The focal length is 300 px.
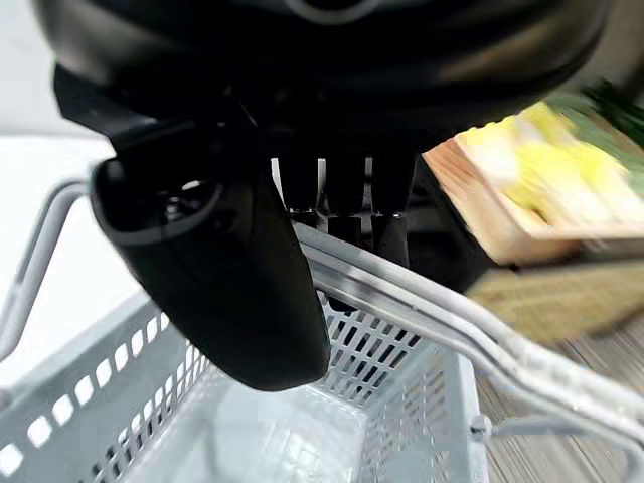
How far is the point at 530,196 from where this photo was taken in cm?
53.2

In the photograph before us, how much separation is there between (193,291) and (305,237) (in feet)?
0.16

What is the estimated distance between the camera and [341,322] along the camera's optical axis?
335 millimetres

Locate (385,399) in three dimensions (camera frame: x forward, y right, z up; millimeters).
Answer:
(317, 67, -156)

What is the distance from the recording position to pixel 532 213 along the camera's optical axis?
0.54 m

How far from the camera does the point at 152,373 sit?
22.8 cm

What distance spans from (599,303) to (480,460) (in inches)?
36.85

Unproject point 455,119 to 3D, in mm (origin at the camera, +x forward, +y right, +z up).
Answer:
(61, 27, 26)

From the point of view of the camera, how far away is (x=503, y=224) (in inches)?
17.69

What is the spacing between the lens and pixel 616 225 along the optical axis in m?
0.50

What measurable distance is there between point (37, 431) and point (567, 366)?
23.3 centimetres

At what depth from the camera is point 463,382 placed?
0.719 ft

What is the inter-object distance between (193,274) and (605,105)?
143.0 centimetres

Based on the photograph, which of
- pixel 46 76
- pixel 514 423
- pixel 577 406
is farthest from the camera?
pixel 46 76

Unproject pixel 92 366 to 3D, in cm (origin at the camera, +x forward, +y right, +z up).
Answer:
(16.9, -12.9, -6.5)

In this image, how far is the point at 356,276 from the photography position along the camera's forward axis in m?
0.10

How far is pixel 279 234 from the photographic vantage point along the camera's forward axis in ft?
0.21

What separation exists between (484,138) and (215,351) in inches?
23.35

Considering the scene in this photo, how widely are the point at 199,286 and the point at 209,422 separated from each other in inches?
11.71

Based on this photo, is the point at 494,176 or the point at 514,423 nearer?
the point at 514,423

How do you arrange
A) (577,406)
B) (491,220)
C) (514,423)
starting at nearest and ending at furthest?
(577,406)
(514,423)
(491,220)

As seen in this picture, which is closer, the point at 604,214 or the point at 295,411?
the point at 295,411

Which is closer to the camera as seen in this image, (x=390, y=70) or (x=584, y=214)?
(x=390, y=70)
